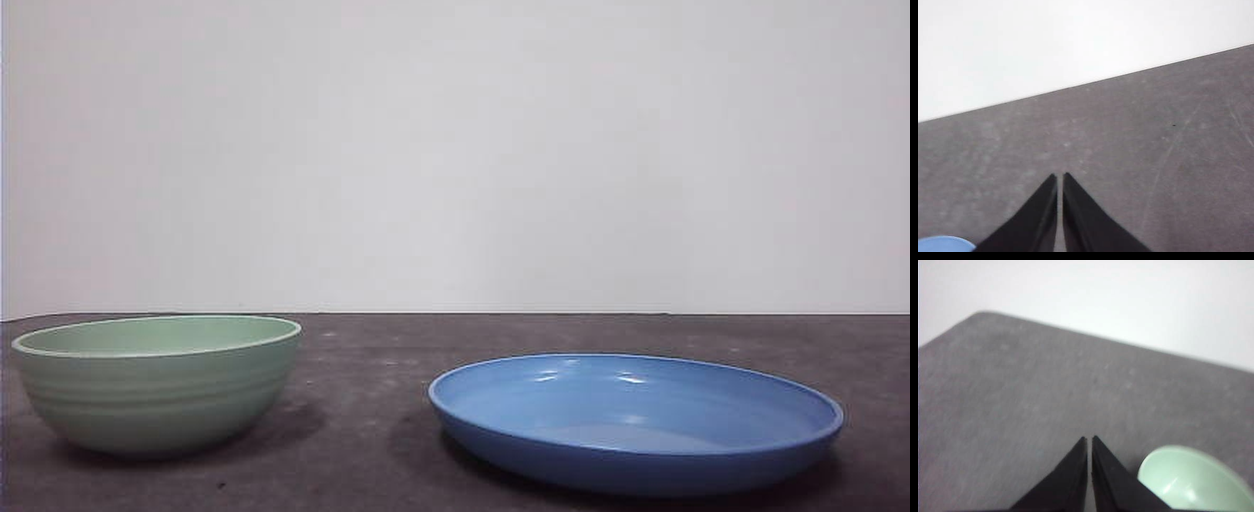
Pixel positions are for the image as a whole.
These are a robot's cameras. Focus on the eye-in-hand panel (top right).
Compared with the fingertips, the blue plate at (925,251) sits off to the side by 16 centimeters left.
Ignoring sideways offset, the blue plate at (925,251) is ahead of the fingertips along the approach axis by 16 centimeters.
